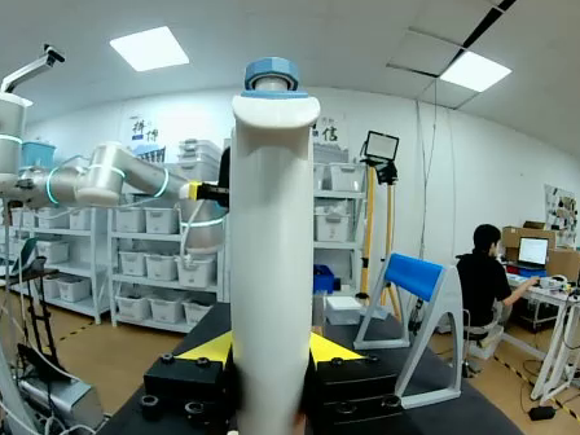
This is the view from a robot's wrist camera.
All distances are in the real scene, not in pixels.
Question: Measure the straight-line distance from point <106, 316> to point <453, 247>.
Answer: ~400.5 cm

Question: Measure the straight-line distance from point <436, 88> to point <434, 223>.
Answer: ~151.1 cm

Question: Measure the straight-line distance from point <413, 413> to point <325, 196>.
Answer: ~193.0 cm

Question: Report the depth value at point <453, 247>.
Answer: ~275.8 cm

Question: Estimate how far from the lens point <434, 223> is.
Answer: ~276.5 cm

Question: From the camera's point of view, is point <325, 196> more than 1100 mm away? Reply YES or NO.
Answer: YES

